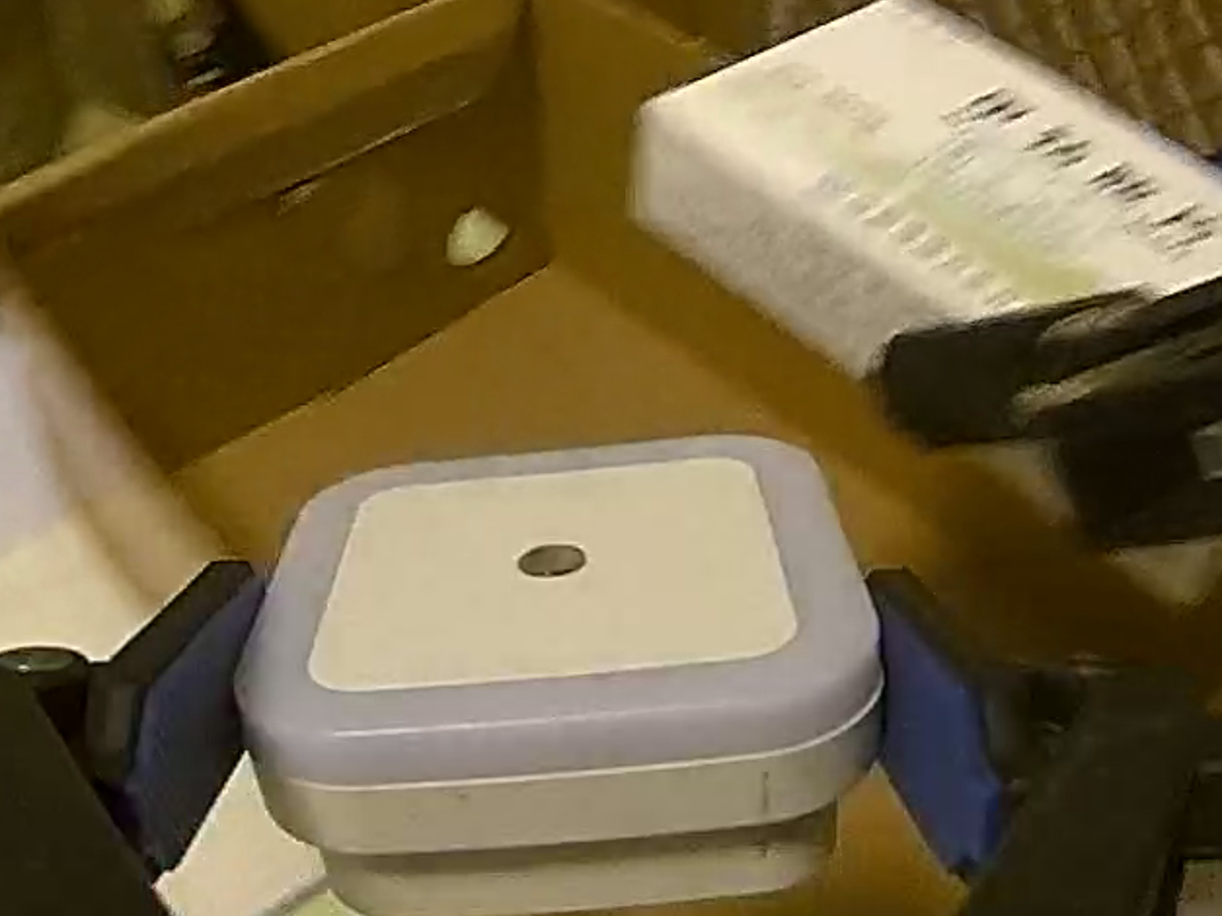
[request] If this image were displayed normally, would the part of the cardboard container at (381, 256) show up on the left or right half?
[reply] Left
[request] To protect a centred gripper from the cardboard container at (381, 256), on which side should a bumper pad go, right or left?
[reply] Left
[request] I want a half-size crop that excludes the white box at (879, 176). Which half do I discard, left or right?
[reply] Right
